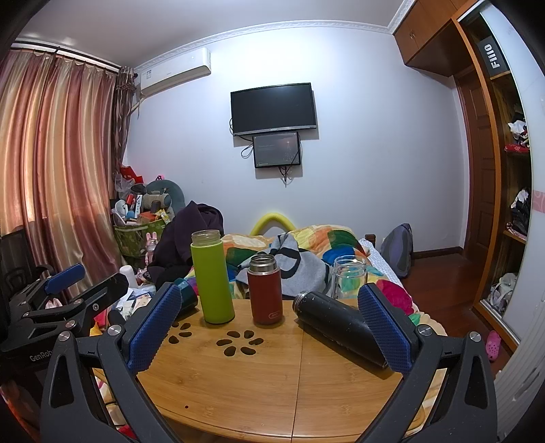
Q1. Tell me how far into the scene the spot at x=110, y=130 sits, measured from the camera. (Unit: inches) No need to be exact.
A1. Somewhere near 64 inches.

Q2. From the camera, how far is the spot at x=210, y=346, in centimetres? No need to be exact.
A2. Around 31 centimetres.

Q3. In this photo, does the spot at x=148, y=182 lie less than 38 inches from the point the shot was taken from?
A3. no

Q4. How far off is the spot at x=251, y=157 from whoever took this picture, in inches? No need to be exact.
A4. That's 72 inches.

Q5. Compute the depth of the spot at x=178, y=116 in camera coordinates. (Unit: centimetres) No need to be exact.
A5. About 181 centimetres from the camera.

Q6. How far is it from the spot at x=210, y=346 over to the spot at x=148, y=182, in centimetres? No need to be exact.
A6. Roughly 220 centimetres.

